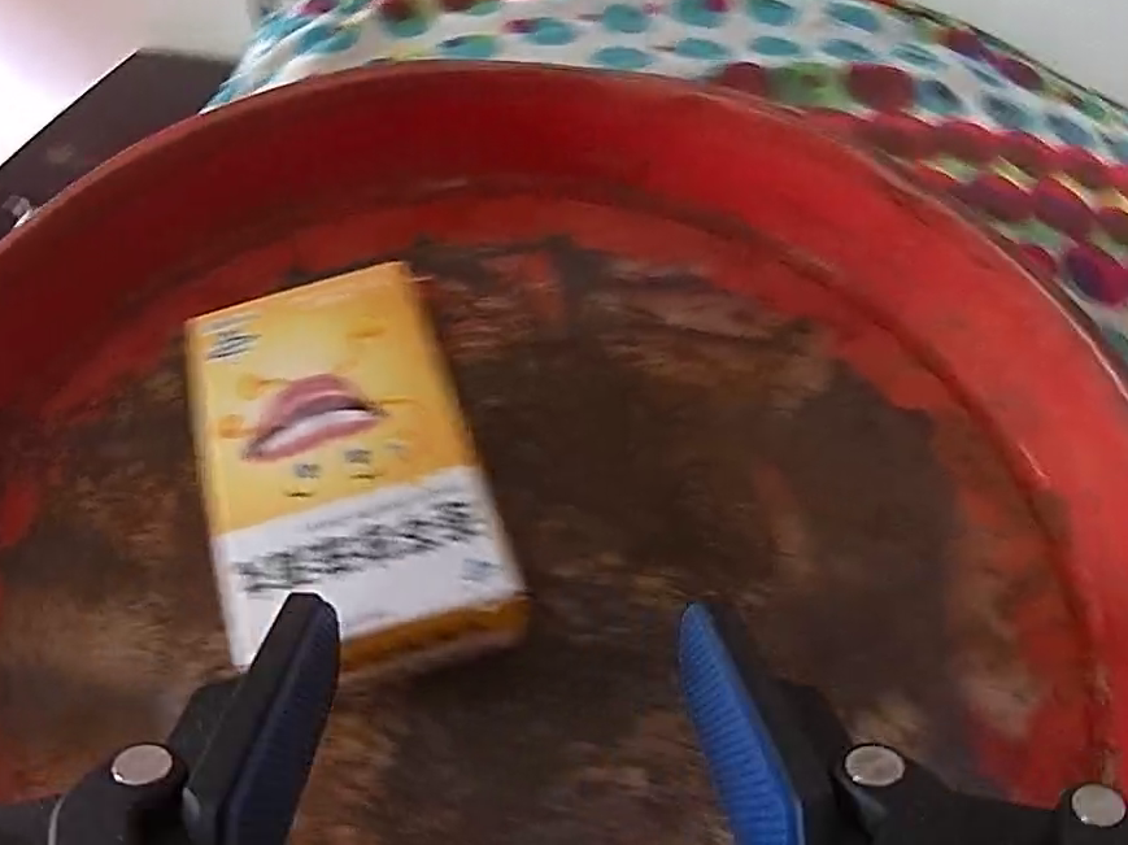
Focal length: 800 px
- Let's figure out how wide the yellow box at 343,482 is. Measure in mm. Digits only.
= 52
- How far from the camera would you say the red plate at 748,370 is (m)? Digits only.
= 0.199
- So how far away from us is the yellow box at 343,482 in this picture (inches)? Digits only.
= 5.8
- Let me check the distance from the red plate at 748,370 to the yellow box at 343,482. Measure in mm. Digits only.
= 109
